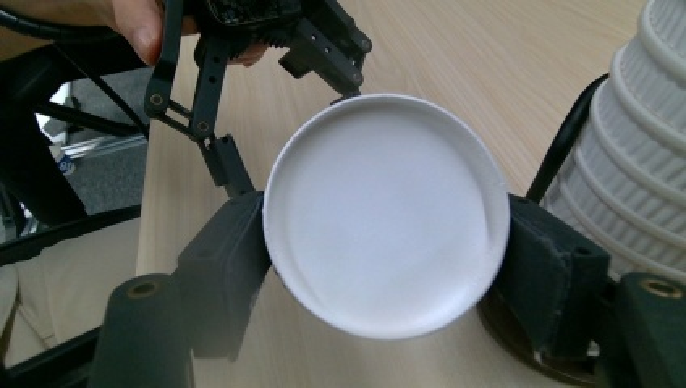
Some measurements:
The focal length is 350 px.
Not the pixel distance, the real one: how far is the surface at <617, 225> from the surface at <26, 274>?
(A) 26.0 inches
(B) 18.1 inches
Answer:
(B) 18.1 inches
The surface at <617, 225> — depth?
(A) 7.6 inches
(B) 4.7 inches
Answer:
(B) 4.7 inches
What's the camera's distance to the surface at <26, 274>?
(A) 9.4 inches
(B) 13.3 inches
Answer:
(B) 13.3 inches
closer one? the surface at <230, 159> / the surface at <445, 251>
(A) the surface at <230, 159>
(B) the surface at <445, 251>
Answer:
(B) the surface at <445, 251>
